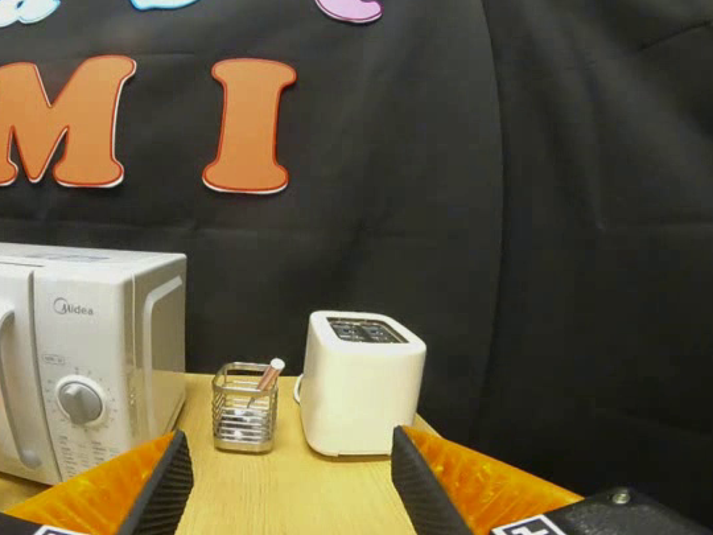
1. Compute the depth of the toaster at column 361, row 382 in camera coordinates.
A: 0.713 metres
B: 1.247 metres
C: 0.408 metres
C
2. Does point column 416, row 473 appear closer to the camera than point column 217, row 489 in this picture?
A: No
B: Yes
B
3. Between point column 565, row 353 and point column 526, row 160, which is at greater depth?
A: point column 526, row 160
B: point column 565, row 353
A
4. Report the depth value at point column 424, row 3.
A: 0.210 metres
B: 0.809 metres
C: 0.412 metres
B
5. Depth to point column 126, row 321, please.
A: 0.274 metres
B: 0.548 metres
A
